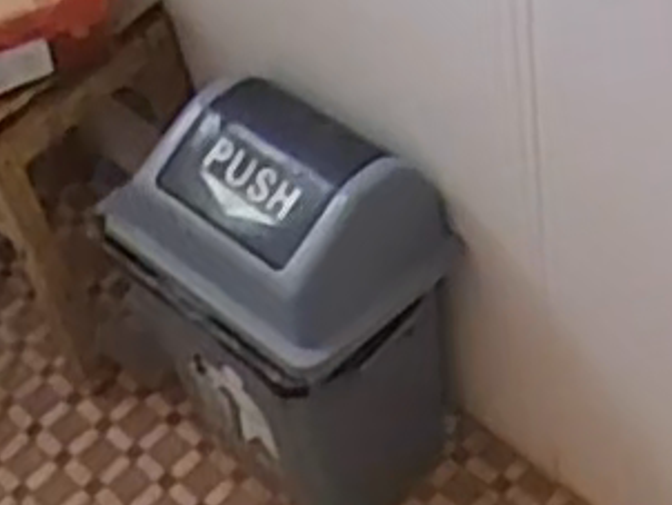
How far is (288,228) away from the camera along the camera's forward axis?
1319mm

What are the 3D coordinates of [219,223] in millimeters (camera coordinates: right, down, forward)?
(-115, -29, 1356)

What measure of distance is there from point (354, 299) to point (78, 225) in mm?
818

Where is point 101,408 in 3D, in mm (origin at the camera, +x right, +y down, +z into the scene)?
(-301, 199, 1790)

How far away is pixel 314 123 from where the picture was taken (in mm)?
1373

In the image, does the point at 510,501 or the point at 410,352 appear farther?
the point at 510,501

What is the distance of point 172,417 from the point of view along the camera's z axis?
5.760ft

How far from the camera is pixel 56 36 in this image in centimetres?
148.0

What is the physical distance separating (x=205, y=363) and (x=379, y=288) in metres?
0.257

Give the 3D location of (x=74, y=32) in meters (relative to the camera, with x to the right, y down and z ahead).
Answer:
(-0.286, -0.241, 1.492)

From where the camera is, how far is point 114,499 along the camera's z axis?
169.6cm

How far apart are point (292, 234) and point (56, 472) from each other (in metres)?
0.595

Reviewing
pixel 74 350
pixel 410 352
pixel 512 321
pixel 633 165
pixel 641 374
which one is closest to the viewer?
pixel 633 165

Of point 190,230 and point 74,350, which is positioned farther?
point 74,350

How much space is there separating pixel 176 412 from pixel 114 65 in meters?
0.452

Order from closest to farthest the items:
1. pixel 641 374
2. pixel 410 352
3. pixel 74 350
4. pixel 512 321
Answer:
pixel 641 374 → pixel 410 352 → pixel 512 321 → pixel 74 350

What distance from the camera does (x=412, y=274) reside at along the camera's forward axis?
4.477 feet

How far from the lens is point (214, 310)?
1.343 m

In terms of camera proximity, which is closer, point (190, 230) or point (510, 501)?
point (190, 230)

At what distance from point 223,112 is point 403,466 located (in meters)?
0.496

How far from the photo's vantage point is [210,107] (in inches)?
56.94

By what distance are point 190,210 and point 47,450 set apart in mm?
535

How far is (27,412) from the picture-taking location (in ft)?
5.917
